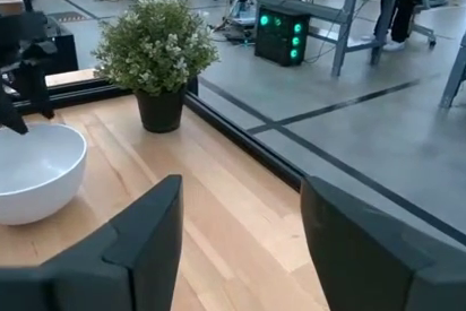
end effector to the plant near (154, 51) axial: 17.0 inches
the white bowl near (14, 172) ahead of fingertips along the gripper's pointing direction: 13.2 inches
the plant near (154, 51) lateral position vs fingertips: Left by 3.0 inches
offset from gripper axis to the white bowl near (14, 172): Left by 10.0 inches / down by 6.2 inches
